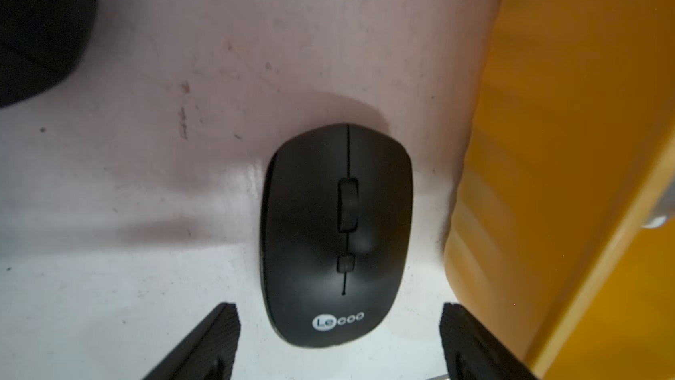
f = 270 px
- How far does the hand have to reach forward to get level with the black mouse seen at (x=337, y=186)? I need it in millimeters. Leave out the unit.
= 14
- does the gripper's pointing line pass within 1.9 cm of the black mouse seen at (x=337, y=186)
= nope
